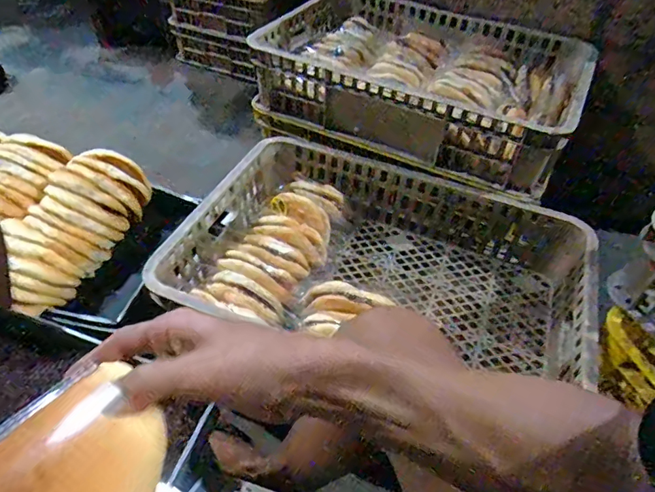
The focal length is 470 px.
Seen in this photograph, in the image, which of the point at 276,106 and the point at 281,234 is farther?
the point at 276,106

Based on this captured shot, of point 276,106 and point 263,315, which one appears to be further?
point 276,106

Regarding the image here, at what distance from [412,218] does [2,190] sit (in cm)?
82.8

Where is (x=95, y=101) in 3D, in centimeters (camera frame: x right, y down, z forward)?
(-89.2, -55.6, 179.1)

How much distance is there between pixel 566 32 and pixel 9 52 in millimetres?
1950

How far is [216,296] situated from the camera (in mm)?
705

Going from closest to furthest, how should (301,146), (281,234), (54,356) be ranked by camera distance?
(54,356) < (281,234) < (301,146)

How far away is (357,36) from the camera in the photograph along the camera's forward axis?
43.22 inches

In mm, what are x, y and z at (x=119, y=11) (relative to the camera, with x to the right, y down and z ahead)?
(-744, -840, 1673)

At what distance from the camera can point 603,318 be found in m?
0.64

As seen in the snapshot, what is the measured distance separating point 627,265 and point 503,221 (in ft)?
0.80

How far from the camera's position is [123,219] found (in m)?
1.02

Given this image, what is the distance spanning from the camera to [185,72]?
1675mm

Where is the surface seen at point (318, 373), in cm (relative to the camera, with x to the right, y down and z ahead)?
(-0.5, 7.5, 27.3)

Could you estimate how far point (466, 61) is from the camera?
101.5 cm

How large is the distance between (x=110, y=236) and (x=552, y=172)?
87.4cm

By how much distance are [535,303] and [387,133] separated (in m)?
0.41

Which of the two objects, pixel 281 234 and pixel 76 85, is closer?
pixel 281 234

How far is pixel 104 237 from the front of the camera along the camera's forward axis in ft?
3.16

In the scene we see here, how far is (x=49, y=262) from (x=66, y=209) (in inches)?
4.61

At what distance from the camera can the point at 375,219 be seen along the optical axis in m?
0.95

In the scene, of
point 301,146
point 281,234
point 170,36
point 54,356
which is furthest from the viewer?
point 170,36

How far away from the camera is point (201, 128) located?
1776 mm
